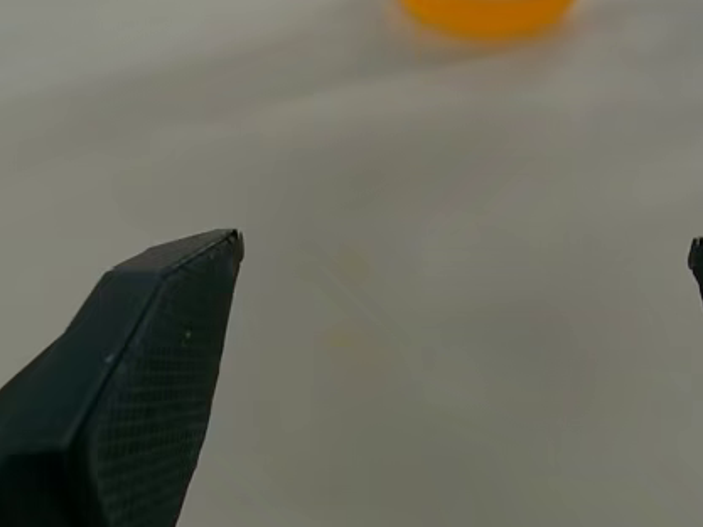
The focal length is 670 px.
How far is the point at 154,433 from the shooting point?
0.073 metres

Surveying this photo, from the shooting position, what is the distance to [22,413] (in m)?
0.063

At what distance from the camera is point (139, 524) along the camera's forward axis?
69mm

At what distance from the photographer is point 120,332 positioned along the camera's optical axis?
0.226 ft

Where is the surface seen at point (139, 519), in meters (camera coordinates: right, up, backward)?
(-0.021, -0.025, -0.069)

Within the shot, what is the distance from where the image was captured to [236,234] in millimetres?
100

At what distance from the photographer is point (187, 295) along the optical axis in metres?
0.081

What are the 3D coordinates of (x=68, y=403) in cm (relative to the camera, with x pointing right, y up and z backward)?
(-2.5, -1.3, -6.4)

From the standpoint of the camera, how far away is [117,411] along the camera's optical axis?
0.067 metres

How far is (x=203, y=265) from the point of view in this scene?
0.289 ft

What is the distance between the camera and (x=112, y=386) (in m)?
0.066
